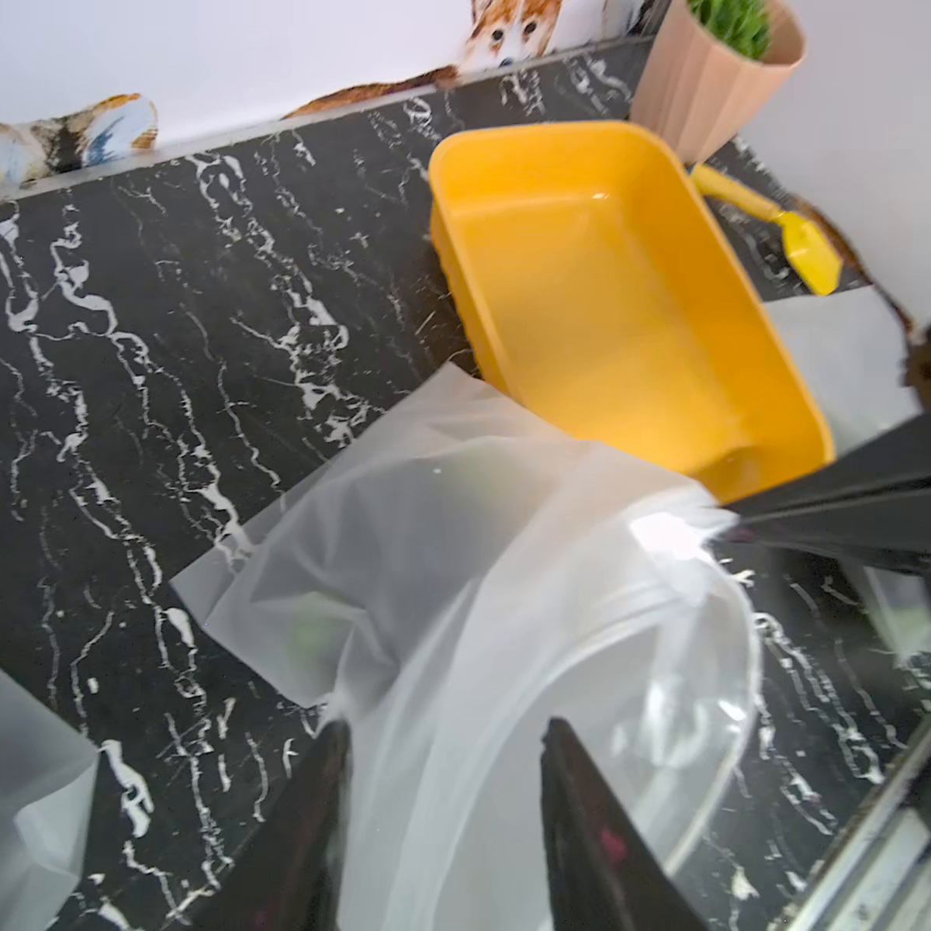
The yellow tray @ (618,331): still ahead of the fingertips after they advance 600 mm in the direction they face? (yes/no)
No.
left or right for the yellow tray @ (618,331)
right
